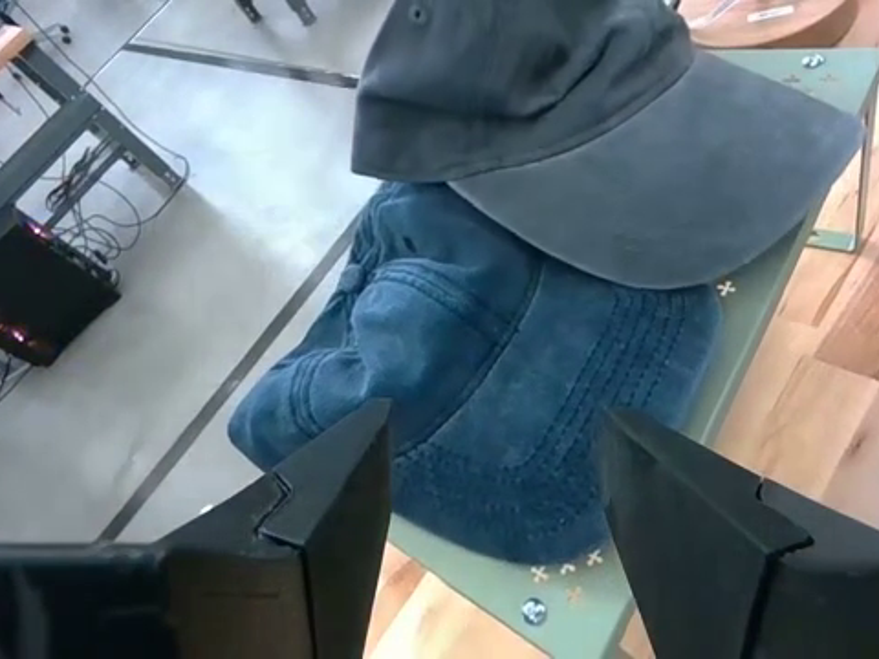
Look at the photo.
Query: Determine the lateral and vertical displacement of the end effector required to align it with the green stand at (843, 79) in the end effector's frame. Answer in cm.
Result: Right by 18.7 centimeters, then up by 7.5 centimeters.
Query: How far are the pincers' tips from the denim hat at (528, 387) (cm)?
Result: 12.1 centimeters.
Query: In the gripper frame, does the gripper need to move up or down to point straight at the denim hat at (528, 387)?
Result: Down.
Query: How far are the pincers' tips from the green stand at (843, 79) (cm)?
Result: 29.6 centimeters.
